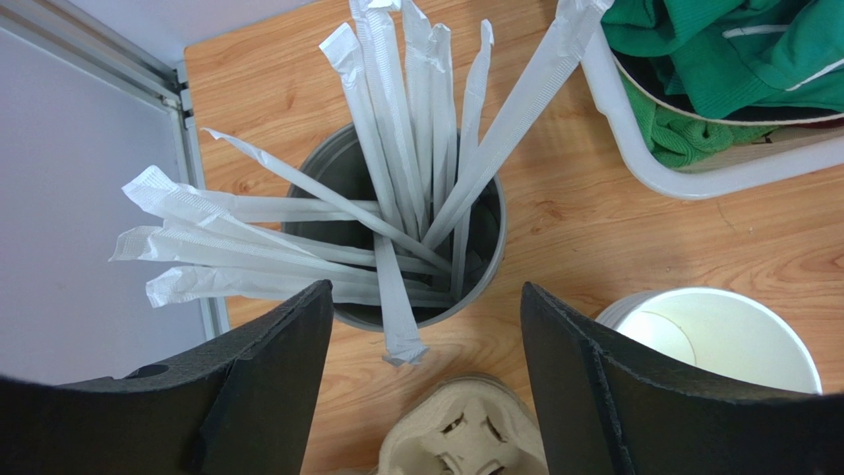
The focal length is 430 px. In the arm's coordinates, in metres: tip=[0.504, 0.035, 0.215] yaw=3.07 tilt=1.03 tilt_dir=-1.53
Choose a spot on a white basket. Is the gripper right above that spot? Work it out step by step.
White basket: pixel (807, 150)
Spot straight below the gripper: (472, 301)
Offset right in the image ≈ 0.182 m
Offset up in the image ≈ 0.076 m
Image right, in the arm's axes = (cos(yaw), sin(yaw)) = (cos(3.07), sin(3.07)) = (-0.997, 0.072)
Image up, in the arm's axes = (-sin(yaw), cos(yaw)) = (-0.072, -0.997)
Move = offset right · image right + offset up · image up = 0.182 · (-0.997, 0.072) + 0.076 · (-0.072, -0.997) = (-0.187, -0.063) m
New position = tip + move = (0.504, 0.035) + (-0.187, -0.063) = (0.317, -0.028) m
Distance to move = √((-0.187)² + (-0.063)²) = 0.197 m
Lined up (within 0.02 m)? 0.197 ≥ 0.02, so no
